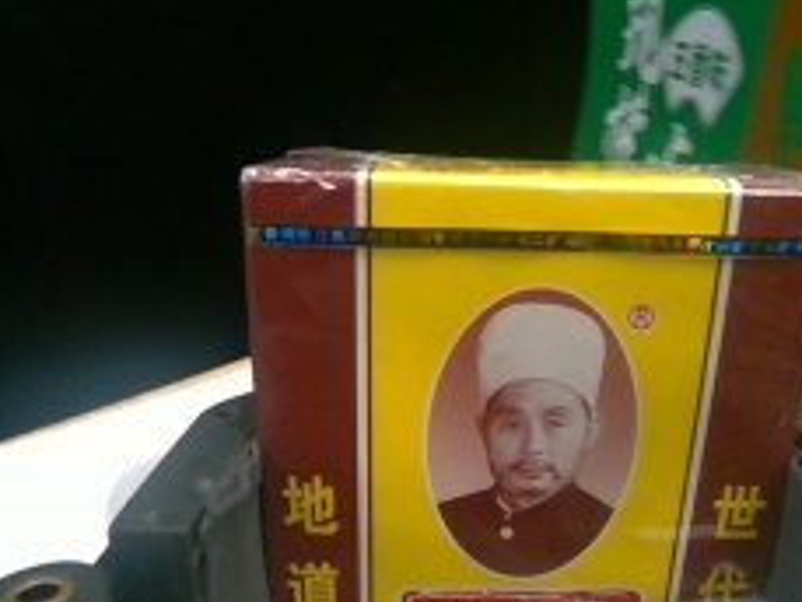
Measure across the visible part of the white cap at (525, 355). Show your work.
Real span ≈ 1.3 cm
Endpoints: (478, 355), (604, 355)
Span in the image = 604 - 478 = 126 px
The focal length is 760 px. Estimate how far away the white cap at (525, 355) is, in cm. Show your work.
Depth = focal length × real span / span in the image = 760 × 1.3 / 126 = 7.8 cm
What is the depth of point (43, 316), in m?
1.052
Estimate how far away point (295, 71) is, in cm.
105.6
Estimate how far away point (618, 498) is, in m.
0.082
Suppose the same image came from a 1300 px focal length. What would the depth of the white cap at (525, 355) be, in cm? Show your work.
Depth = focal length × real span / span in the image = 1300 × 1.3 / 126 = 13.4 cm
